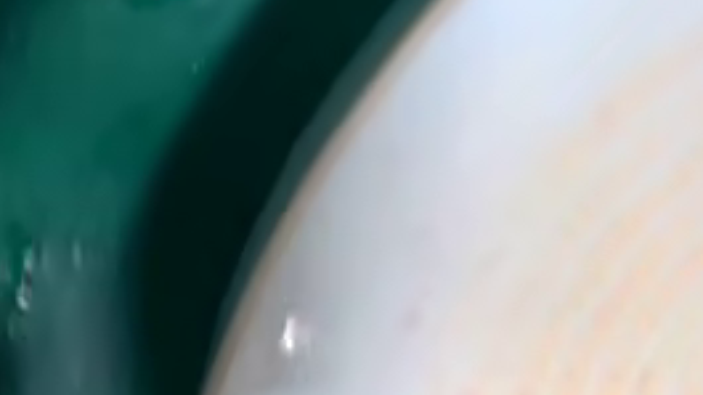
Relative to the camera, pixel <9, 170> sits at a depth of 8 centimetres.
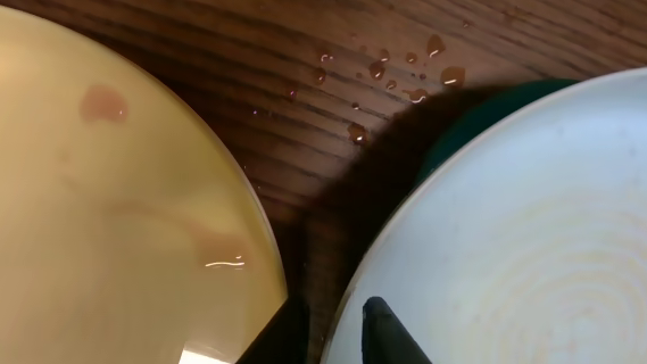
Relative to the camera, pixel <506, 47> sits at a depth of 13 centimetres.
